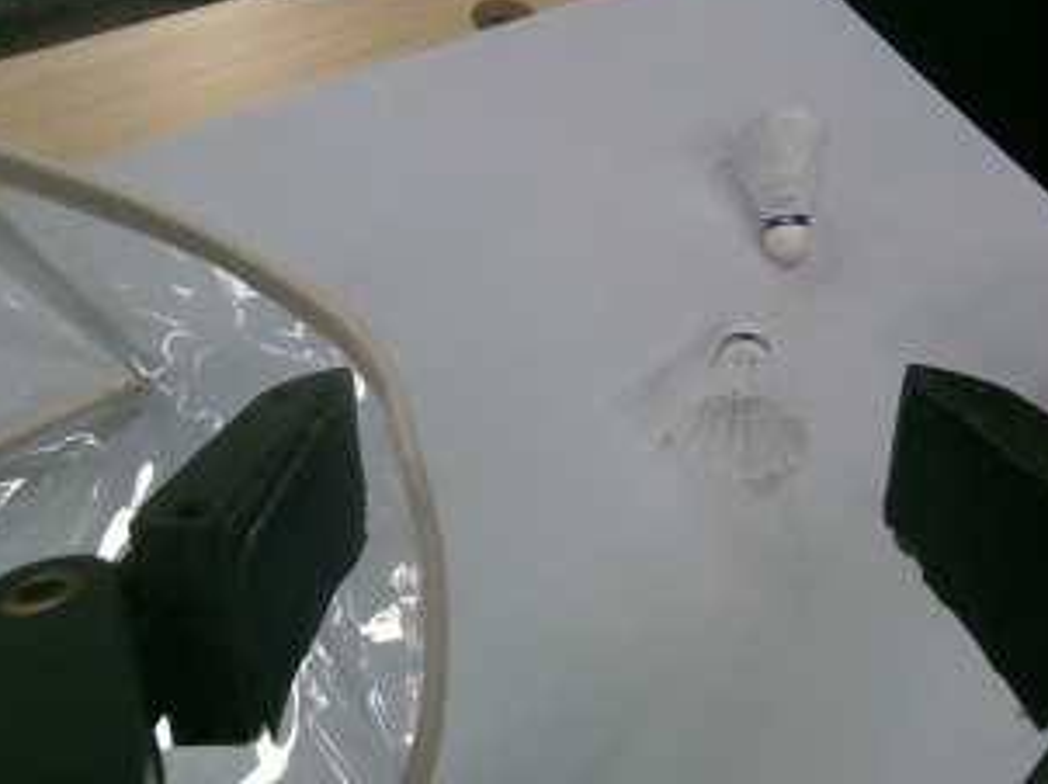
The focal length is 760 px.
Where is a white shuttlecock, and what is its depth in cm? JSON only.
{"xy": [737, 435], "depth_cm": 38.7}
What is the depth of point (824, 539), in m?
0.38
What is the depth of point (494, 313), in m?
0.39
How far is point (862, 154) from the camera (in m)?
0.51
